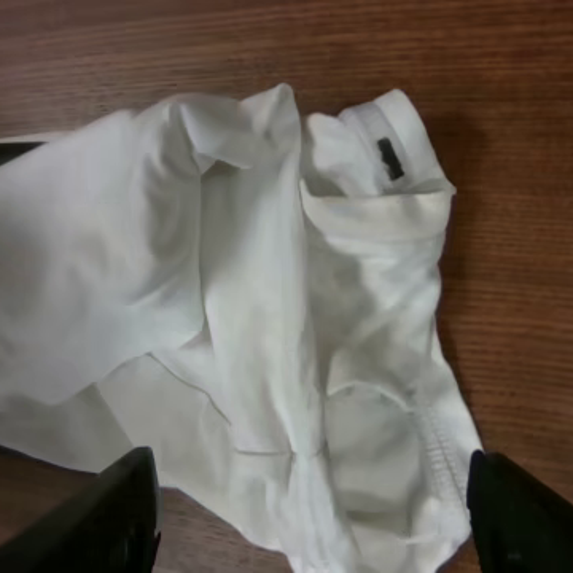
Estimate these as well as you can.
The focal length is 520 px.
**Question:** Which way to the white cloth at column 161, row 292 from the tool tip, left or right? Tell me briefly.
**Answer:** The white cloth? left.

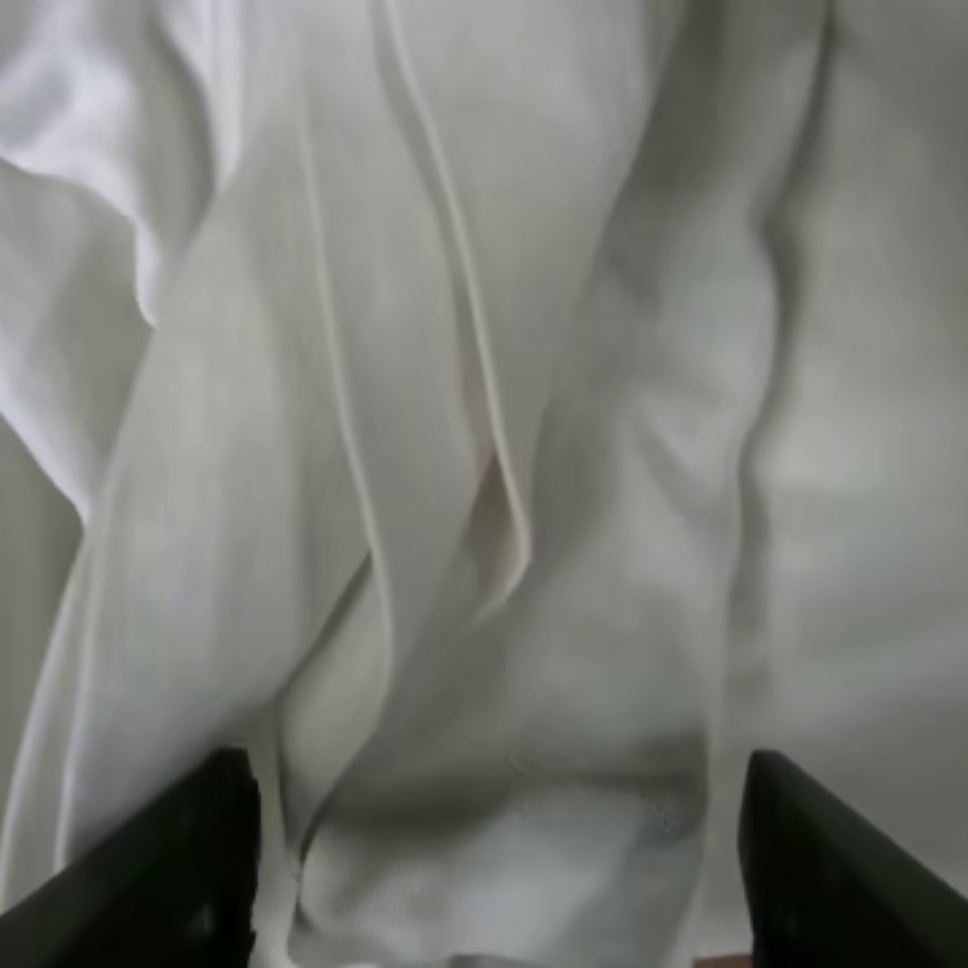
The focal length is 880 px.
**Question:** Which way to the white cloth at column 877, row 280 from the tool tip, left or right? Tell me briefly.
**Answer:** The white cloth? right.

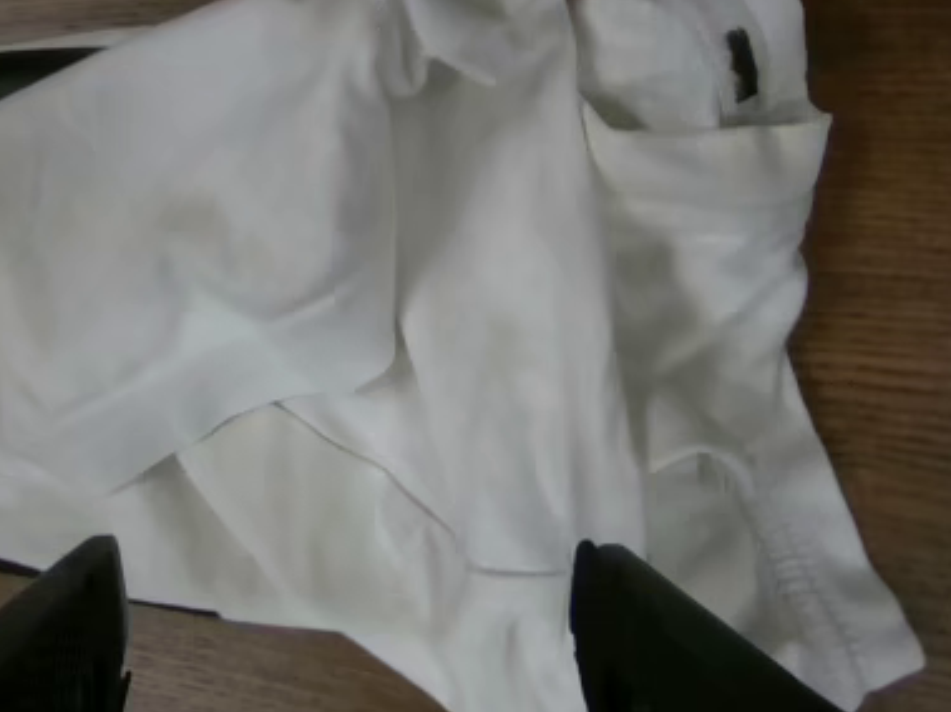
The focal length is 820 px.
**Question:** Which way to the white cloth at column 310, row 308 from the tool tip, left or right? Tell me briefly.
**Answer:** The white cloth? left.

